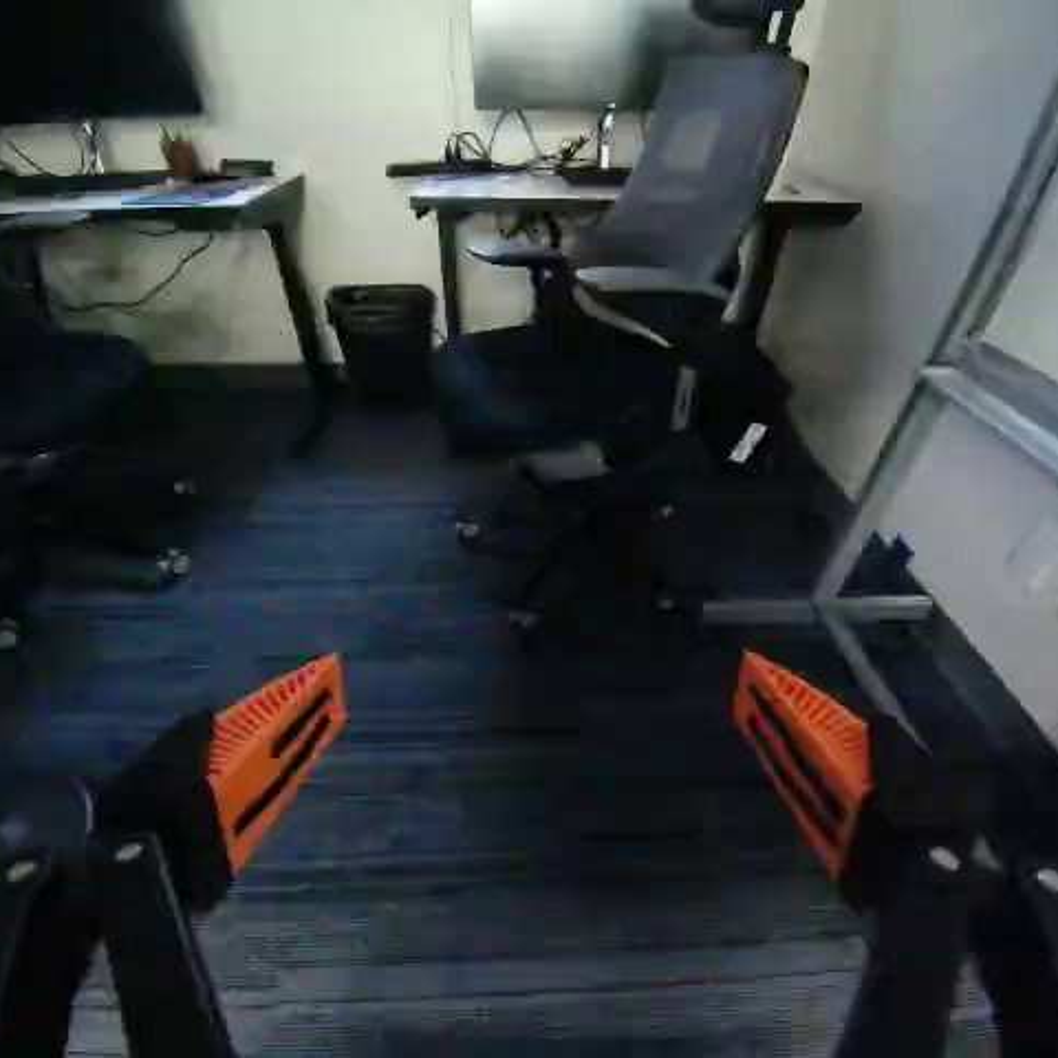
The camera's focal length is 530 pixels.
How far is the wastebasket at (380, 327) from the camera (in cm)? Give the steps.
Physical size ≈ 41.6 cm
Opposite edges: (380, 285), (380, 402)
Apparent size = 402 − 285 = 117 px
Depth = focal length × physical size ÷ apparent size = 530 × 41.6 ÷ 117 = 188.4 cm
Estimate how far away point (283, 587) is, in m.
1.368
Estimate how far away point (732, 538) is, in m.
1.529
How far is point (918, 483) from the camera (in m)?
1.255
